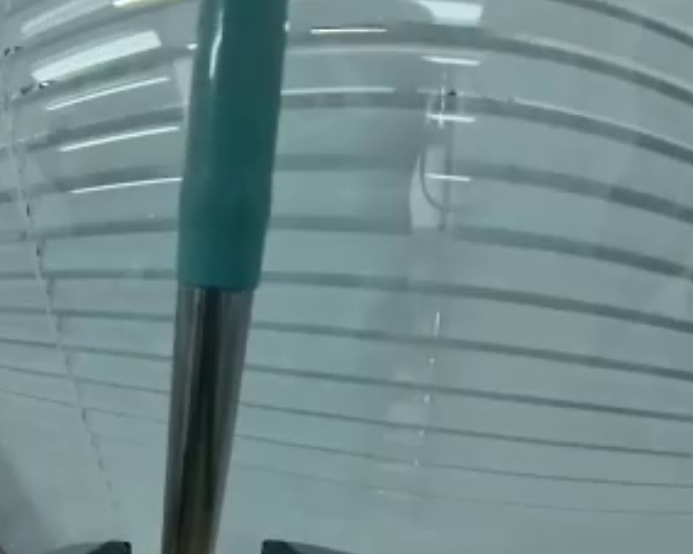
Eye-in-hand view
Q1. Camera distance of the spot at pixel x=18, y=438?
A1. about 7.6 inches

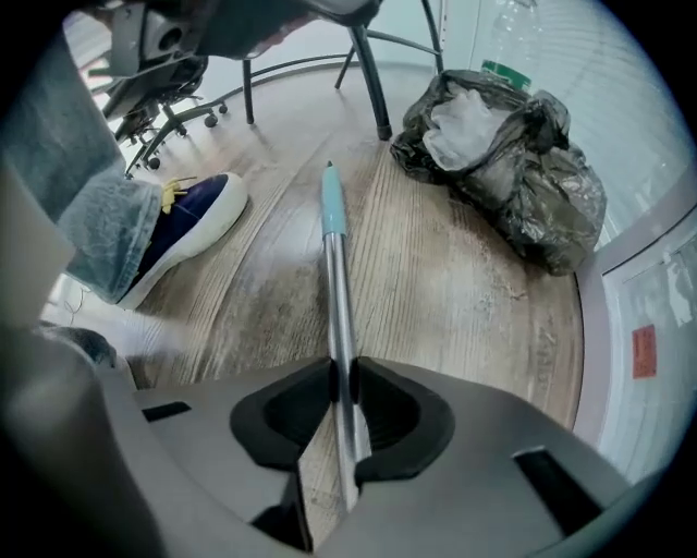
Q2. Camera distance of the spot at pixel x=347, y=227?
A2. about 6.4 inches

